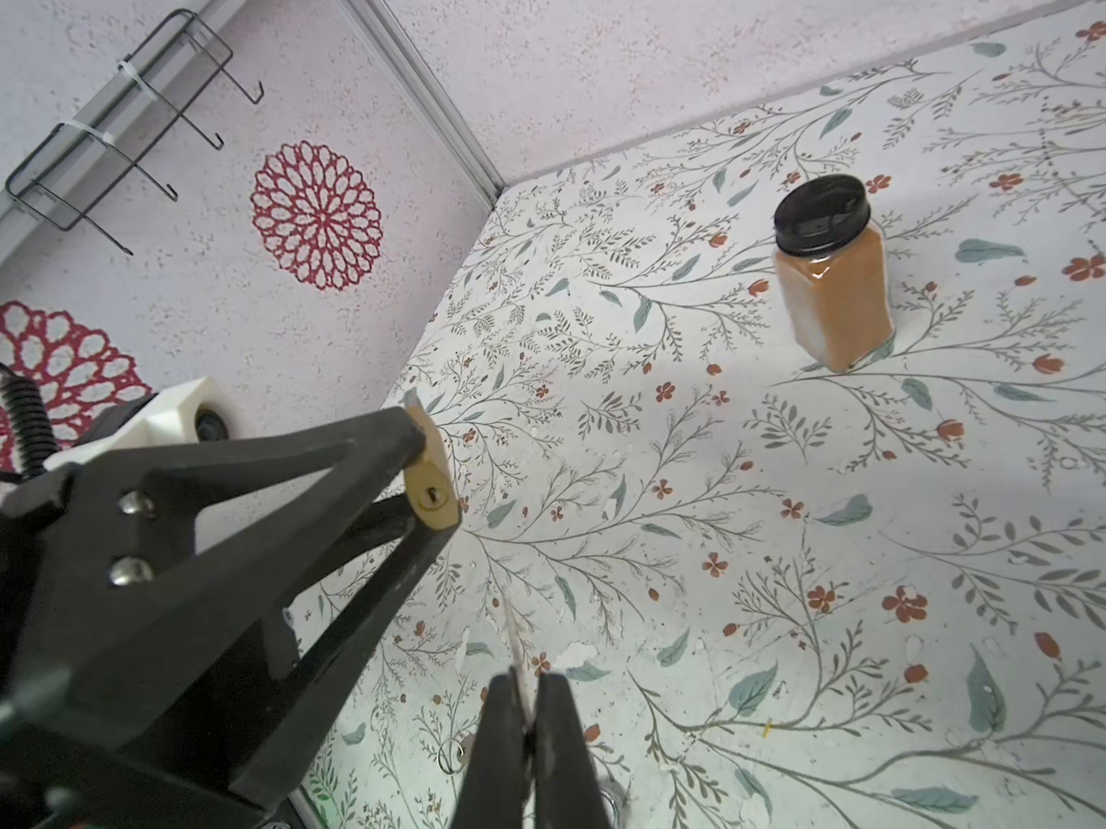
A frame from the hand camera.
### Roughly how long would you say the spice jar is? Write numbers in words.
Eleven centimetres

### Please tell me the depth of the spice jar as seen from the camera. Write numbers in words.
Twenty-five centimetres

